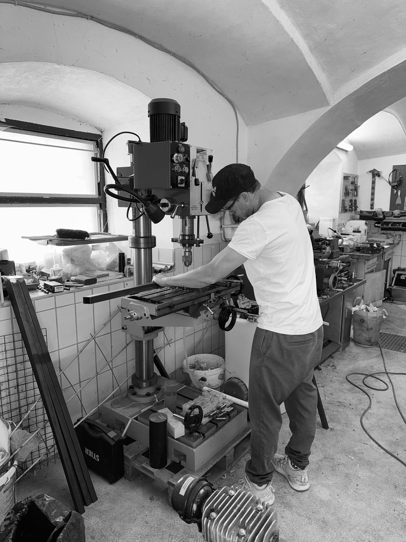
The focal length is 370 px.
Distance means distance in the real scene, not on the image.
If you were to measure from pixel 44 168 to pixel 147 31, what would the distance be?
3.30ft

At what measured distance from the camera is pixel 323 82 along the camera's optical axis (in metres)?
2.42

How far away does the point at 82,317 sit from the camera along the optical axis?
6.79ft

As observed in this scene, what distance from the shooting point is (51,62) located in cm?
180

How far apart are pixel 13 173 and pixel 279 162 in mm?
1825

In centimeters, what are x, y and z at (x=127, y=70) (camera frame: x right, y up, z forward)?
(-42, 112, 209)

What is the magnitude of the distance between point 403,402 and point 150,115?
2461 millimetres

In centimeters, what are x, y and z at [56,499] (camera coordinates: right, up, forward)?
(-56, -88, 144)

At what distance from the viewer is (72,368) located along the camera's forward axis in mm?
2064

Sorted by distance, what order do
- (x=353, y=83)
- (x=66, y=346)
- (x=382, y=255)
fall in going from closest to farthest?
(x=66, y=346)
(x=353, y=83)
(x=382, y=255)

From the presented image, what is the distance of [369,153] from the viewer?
17.8 feet

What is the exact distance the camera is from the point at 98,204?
2.67 metres

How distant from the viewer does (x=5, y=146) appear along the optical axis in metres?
2.15

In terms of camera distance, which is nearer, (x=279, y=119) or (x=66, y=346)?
(x=66, y=346)

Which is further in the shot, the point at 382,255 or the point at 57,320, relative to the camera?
the point at 382,255

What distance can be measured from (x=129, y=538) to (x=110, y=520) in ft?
0.45

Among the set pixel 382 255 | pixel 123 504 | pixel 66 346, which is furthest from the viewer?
pixel 382 255

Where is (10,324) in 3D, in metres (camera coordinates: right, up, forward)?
(-0.92, -0.25, 1.79)

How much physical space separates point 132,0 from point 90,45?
30 centimetres

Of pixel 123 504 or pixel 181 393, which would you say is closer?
pixel 123 504

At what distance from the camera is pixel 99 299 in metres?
1.50

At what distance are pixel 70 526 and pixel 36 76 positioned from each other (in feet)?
6.58

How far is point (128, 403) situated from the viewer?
2.08 meters
